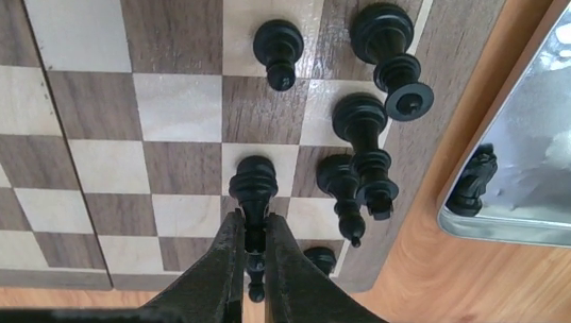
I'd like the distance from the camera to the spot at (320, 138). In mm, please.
176
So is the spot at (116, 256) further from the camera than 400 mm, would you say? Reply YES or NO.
NO
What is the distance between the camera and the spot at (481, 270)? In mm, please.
300
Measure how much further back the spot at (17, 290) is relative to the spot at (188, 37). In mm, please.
150
